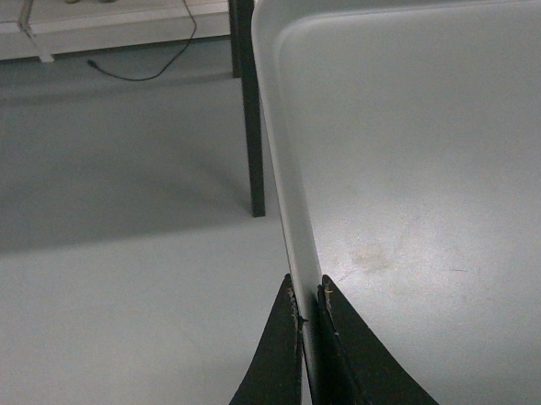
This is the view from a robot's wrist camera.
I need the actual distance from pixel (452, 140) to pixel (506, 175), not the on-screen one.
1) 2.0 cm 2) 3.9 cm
1)
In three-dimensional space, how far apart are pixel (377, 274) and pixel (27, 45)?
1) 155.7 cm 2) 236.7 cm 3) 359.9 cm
1)
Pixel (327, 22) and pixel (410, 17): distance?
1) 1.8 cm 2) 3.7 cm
2)
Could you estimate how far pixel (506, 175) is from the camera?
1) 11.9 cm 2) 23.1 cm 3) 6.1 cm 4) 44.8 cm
1)
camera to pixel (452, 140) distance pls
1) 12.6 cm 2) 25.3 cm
1)
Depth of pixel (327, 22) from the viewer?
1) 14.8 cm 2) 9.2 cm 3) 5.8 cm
1)
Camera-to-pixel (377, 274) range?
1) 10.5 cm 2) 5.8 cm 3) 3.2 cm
1)
